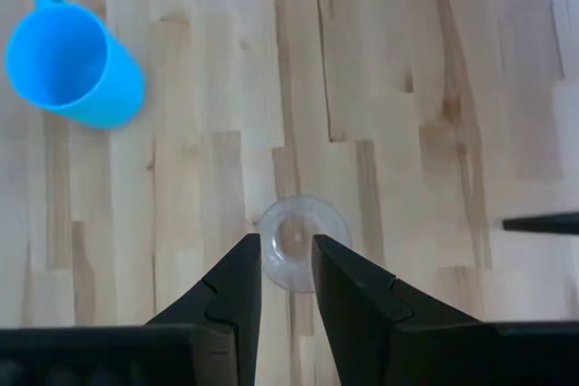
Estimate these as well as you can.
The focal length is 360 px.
Question: What's the approach-axis offset to the bright blue mug at (74, 71) from the fingertips?
A. 13.7 cm
B. 26.6 cm
Answer: B

Question: Right or left: which way to slide the gripper toward the bright blue mug at (74, 71)?
A. right
B. left
Answer: B

Question: From the camera's perspective on the wrist, up or down to point at the bright blue mug at (74, 71)?
A. down
B. up
Answer: B

